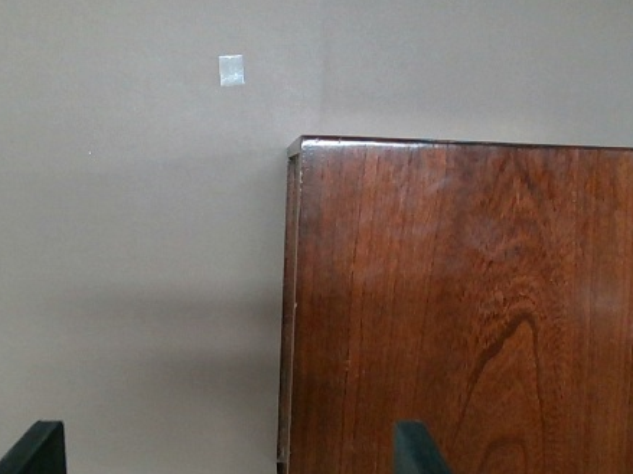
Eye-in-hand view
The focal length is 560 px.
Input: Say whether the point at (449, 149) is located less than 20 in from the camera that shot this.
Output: Yes
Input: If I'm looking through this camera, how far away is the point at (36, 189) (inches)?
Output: 21.5 in
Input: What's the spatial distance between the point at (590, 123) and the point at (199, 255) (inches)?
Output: 16.8 in
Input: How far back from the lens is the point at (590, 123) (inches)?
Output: 23.6 in
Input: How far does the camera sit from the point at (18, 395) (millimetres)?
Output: 571 mm
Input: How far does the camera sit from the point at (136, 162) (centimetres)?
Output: 55.5 cm
